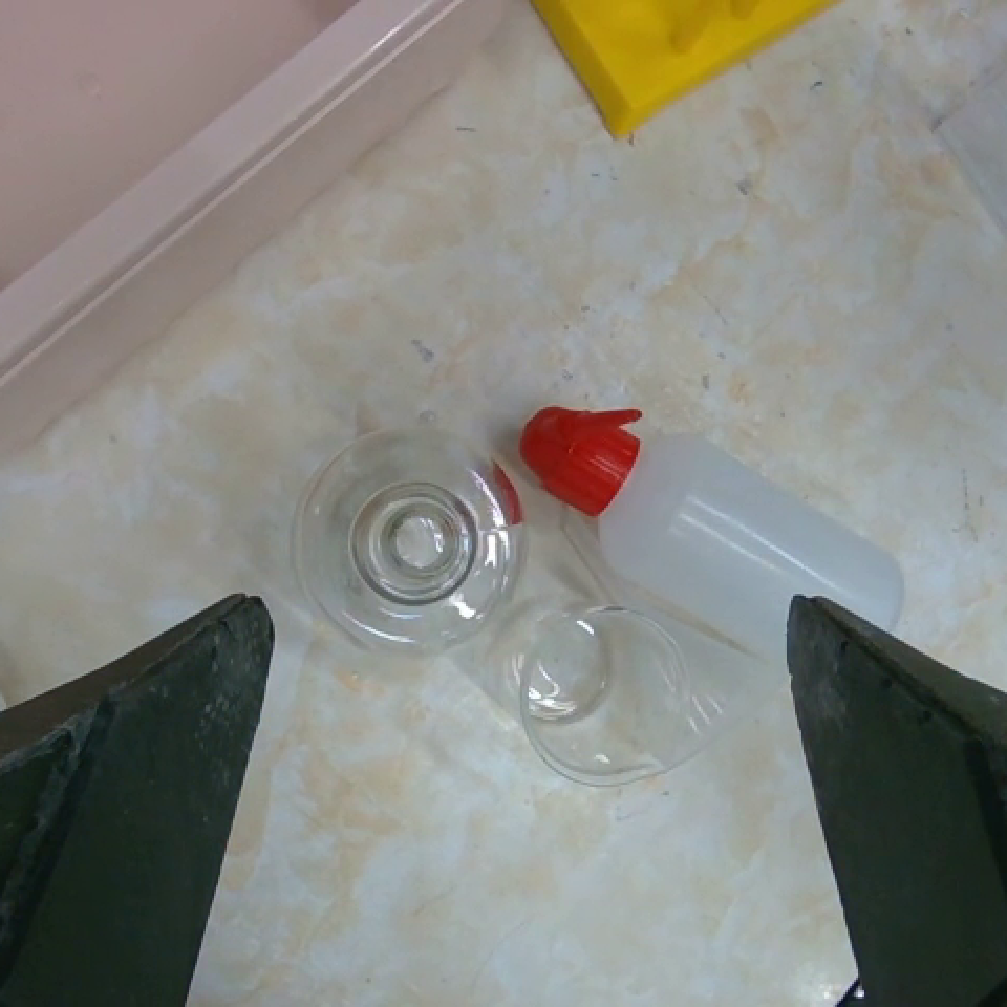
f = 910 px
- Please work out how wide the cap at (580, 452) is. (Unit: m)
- About 0.039m
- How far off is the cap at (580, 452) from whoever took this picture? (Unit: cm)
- About 31.9cm
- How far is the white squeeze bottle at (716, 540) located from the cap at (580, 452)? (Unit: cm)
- About 5.8cm
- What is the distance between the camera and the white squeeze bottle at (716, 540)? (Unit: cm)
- About 32.3cm
